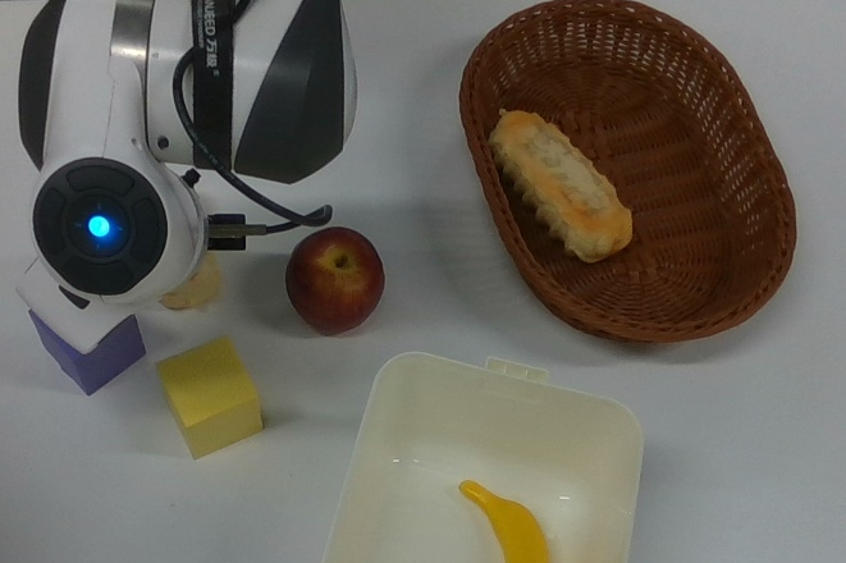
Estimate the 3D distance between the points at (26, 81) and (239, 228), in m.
0.253
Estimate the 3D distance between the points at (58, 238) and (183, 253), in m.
0.072
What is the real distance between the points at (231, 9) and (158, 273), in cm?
14.8
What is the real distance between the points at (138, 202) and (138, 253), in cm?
2.6
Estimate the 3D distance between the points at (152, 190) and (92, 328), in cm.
17.9
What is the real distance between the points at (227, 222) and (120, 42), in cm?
25.9
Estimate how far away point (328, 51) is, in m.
0.613
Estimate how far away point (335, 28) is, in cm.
62.2
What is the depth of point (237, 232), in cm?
85.0
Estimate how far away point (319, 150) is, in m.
0.637
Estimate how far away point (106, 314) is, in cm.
73.5
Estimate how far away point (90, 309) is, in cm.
73.5
